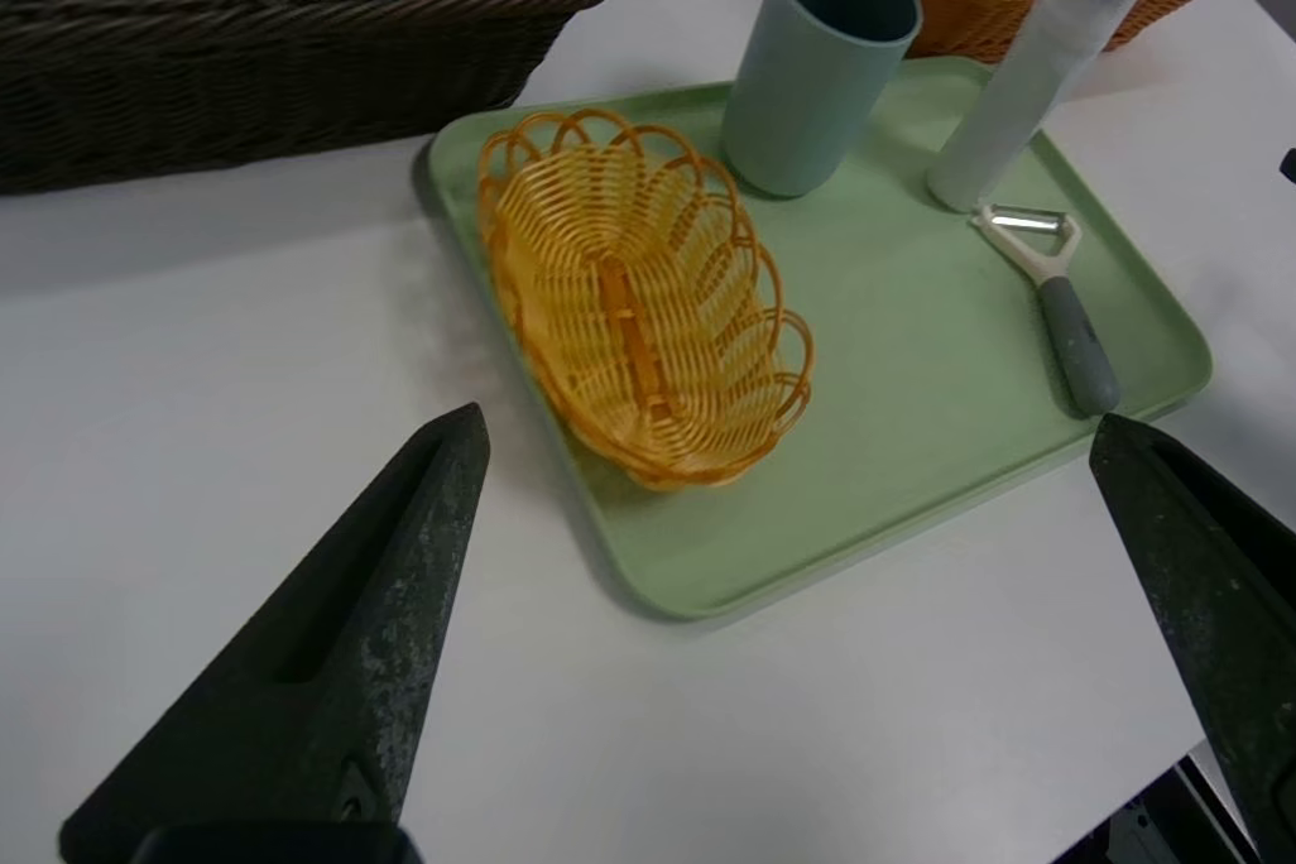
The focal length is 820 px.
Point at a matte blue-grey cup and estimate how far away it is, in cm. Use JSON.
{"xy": [829, 46], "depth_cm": 35.1}
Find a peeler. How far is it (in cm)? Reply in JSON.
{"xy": [997, 219], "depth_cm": 47.4}
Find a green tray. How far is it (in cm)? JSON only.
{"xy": [935, 421], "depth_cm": 39.9}
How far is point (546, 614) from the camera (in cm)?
30.5
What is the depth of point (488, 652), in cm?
29.3
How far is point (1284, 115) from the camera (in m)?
0.64
